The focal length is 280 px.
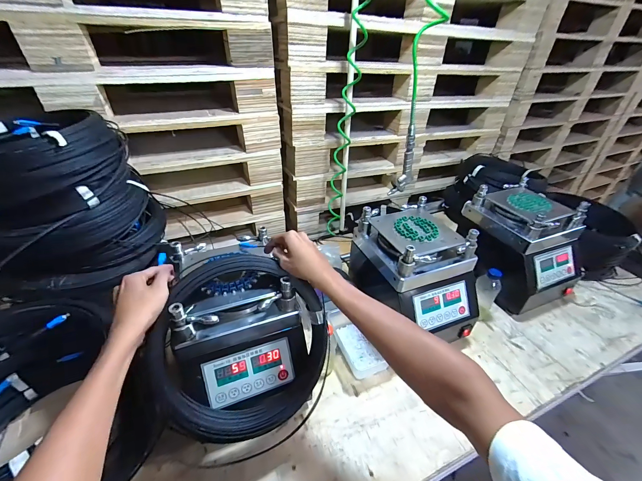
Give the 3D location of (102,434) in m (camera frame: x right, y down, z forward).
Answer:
(-0.220, 0.196, 0.283)

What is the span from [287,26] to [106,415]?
97.3cm

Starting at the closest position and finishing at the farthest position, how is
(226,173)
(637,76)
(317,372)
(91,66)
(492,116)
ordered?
(317,372) → (91,66) → (226,173) → (492,116) → (637,76)

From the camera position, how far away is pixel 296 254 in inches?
18.60

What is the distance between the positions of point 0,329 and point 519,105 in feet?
6.257

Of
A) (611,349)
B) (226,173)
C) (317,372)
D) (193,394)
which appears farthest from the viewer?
(226,173)

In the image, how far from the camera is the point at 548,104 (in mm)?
1767

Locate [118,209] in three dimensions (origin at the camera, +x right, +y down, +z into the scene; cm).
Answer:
(-44.3, -6.7, 61.6)

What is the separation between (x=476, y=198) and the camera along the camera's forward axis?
0.864m

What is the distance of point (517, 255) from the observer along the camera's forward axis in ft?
2.574

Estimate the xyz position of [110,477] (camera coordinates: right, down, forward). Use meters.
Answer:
(-0.348, 0.392, 0.465)

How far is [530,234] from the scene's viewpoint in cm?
74.2

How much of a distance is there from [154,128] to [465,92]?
1.293 m

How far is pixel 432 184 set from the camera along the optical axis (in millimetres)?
1422

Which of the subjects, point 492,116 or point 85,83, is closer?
point 85,83

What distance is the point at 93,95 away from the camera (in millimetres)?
725

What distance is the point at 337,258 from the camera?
827mm

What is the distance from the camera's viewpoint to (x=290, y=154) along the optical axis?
3.429ft

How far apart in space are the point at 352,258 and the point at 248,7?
0.747 metres

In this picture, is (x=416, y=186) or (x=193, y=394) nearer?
(x=193, y=394)

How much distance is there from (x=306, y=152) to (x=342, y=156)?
0.431 ft

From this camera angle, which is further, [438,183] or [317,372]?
[438,183]

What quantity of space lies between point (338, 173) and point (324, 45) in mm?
400
